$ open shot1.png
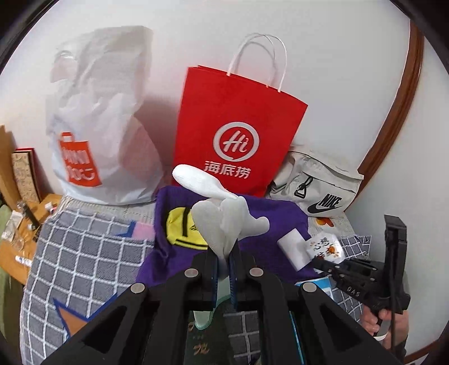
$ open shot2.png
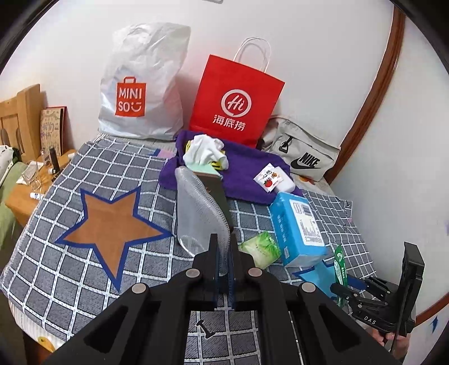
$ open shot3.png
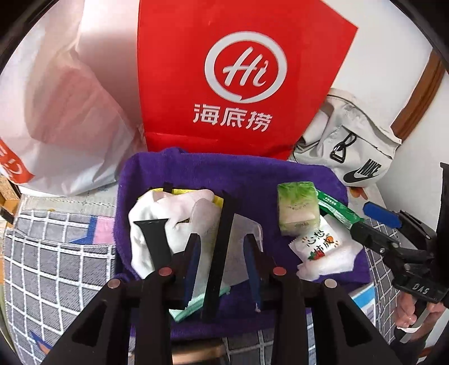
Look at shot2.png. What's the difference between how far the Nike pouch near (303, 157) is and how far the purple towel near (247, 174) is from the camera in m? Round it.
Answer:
Estimated 0.08 metres.
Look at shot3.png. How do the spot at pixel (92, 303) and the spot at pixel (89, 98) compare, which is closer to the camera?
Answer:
The closer one is the spot at pixel (92, 303).
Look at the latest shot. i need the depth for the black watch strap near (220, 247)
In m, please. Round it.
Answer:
Approximately 0.12 metres.
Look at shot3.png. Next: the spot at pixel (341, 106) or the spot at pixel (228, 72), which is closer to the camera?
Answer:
Closer: the spot at pixel (228, 72)
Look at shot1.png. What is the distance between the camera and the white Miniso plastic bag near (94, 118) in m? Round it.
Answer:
0.16 metres, roughly.
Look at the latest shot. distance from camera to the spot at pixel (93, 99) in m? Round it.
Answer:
About 0.12 metres.
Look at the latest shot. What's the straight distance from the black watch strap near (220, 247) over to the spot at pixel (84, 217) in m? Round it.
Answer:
0.19 metres or so.
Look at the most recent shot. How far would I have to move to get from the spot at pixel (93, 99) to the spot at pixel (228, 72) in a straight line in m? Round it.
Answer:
roughly 0.14 metres
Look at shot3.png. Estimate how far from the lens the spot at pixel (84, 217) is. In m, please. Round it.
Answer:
That's 0.17 metres.
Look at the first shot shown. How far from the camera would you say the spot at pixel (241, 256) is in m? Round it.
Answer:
Looks like 0.09 metres.
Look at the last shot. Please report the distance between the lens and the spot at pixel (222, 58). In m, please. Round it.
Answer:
Its depth is about 0.13 metres.
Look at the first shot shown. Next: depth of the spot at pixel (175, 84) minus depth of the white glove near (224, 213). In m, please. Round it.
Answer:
Looks like 0.21 metres.
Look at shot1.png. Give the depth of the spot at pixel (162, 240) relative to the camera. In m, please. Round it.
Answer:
It's roughly 0.27 metres from the lens.
